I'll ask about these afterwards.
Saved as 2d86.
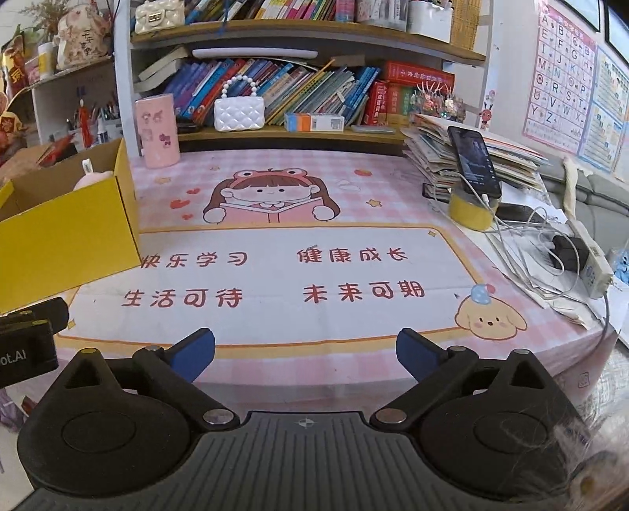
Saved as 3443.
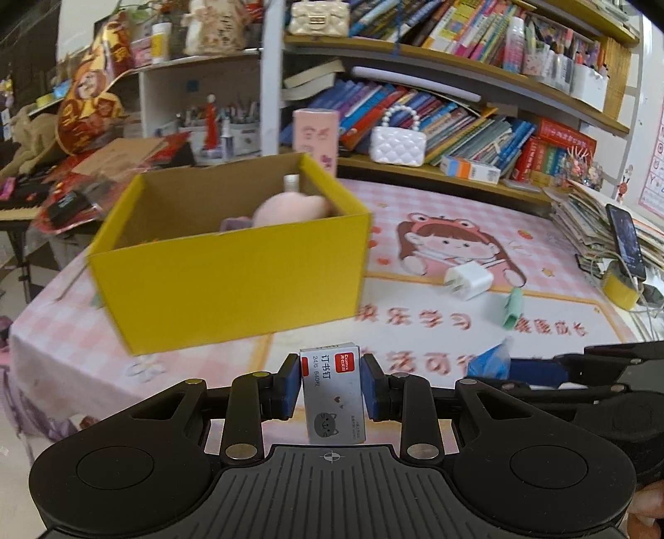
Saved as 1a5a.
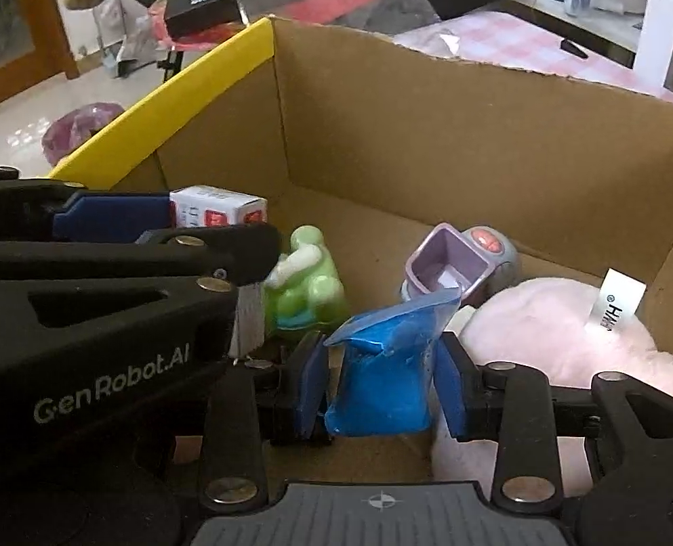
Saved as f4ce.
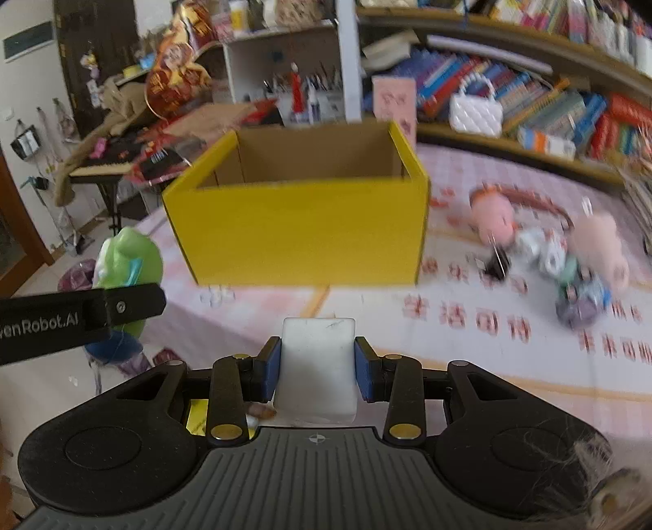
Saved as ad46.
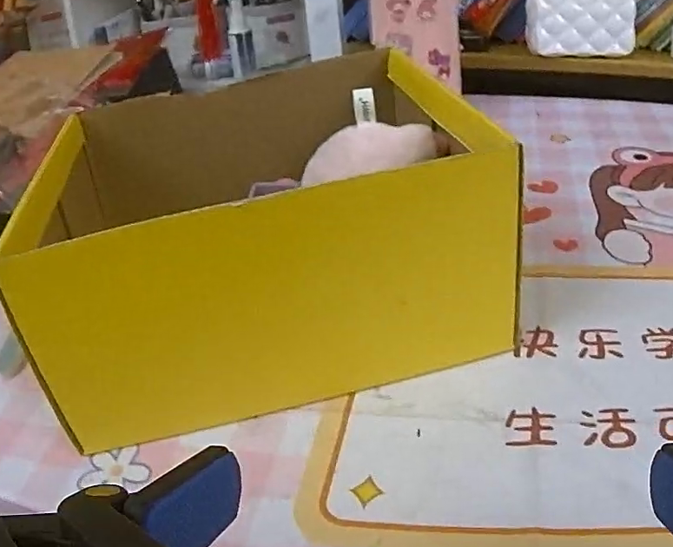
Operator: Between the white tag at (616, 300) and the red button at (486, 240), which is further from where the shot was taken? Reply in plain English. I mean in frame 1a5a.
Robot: The red button is the more distant one.
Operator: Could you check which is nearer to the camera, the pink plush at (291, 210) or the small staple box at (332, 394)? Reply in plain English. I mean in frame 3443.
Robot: The closer one is the small staple box.
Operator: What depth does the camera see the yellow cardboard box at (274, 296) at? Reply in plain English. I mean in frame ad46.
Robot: 0.283 m or so.
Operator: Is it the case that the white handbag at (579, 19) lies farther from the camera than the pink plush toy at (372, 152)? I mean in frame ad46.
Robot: Yes.
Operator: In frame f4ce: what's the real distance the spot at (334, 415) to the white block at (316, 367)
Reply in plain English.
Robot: My estimate is 0.023 m.
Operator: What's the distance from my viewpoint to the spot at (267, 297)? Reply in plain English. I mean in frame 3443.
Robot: I'd estimate 0.265 m.
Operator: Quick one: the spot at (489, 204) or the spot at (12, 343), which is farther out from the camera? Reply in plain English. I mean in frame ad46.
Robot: The spot at (12, 343) lies farther out.
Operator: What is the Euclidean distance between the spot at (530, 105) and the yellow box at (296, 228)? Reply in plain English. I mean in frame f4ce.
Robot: ~0.673 m
